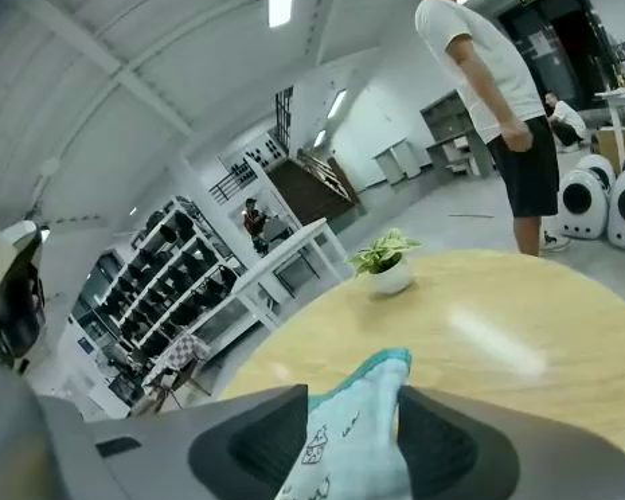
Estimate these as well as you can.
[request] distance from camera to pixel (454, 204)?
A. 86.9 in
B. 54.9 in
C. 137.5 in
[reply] A. 86.9 in
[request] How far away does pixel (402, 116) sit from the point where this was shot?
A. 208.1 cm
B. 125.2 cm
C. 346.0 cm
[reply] C. 346.0 cm
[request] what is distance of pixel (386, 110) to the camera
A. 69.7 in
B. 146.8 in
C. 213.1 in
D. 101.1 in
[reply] B. 146.8 in
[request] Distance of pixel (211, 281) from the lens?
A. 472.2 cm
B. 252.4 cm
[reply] B. 252.4 cm
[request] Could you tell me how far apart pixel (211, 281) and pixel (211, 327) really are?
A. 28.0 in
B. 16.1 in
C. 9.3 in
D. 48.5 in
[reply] D. 48.5 in
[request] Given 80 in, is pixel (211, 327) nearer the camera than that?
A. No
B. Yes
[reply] A. No
